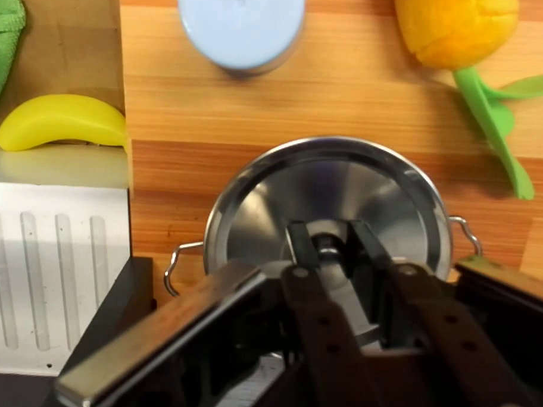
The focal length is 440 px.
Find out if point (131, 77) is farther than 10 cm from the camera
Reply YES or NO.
YES.
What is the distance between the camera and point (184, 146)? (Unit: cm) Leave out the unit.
21.3
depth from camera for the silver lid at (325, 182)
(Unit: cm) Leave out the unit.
17.3
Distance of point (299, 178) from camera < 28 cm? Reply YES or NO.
YES.
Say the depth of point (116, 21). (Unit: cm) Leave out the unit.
27.8
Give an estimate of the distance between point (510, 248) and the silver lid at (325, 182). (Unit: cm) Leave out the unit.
12.0
